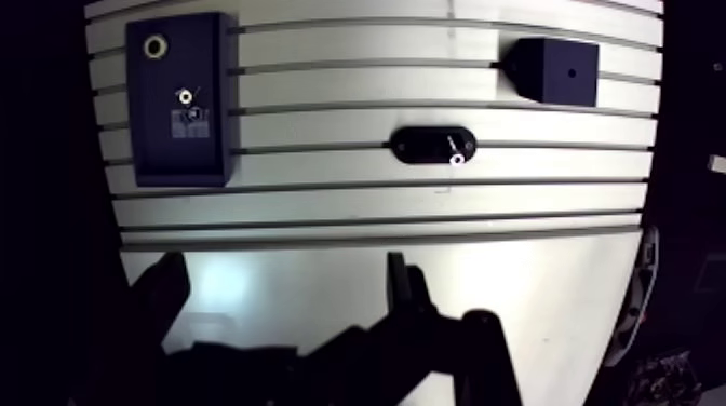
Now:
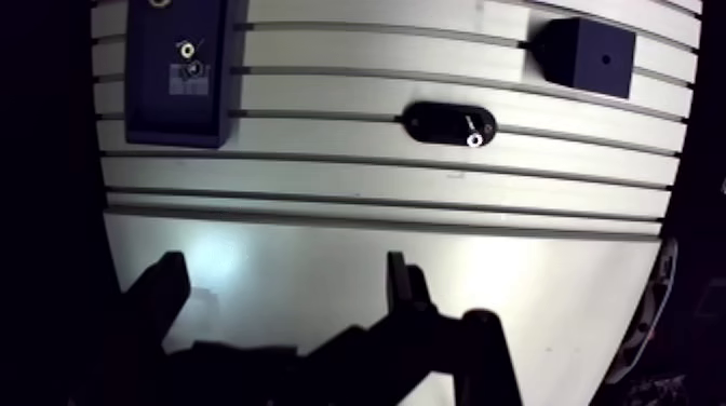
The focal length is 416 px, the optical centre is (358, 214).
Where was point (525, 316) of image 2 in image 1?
[520, 312]
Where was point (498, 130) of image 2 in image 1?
[478, 145]
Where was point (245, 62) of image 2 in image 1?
[241, 103]
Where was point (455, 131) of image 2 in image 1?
[438, 151]
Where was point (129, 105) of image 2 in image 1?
[136, 150]
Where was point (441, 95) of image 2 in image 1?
[423, 119]
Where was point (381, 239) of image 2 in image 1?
[381, 254]
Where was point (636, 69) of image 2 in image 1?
[603, 74]
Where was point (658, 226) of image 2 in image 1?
[638, 216]
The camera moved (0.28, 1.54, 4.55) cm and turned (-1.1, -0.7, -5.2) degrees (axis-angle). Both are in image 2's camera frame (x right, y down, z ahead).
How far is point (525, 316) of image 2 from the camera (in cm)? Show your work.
Same point in image 1: (520, 312)
Lens distortion: too large to triangulate
Estimated depth ≈ 54.9 cm
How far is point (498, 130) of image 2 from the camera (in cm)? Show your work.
Same point in image 1: (478, 145)
Lens distortion: too large to triangulate
Estimated depth ≈ 45.6 cm
